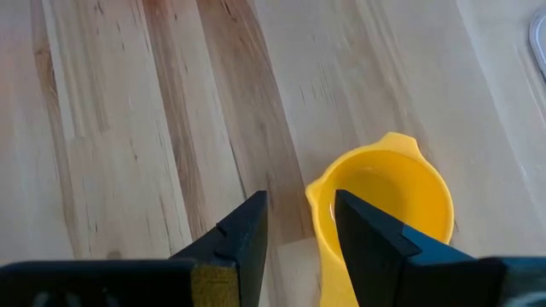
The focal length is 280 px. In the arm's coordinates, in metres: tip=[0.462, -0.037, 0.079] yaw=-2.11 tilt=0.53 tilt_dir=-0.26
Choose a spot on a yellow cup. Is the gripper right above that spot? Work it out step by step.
Yellow cup: pixel (384, 171)
Where the gripper would land: (310, 199)
Offset right in the picture ≈ 0.046 m
Offset up in the picture ≈ 0.017 m
Picture right, in the arm's axes = (cos(yaw), sin(yaw)) = (cos(-2.11), sin(-2.11)) = (-0.513, -0.858)
Picture up, in the arm's axes = (-sin(yaw), cos(yaw)) = (0.858, -0.513)
Move = offset right × picture right + offset up × picture up = 0.046 × (-0.513, -0.858) + 0.017 × (0.858, -0.513) = (-0.009, -0.048) m
New position = tip + move = (0.462, -0.037) + (-0.009, -0.048) = (0.453, -0.085) m
Distance to move = √((-0.009)² + (-0.048)²) = 0.049 m
Lined up (within 0.02 m)? 0.049 ≥ 0.02, so no
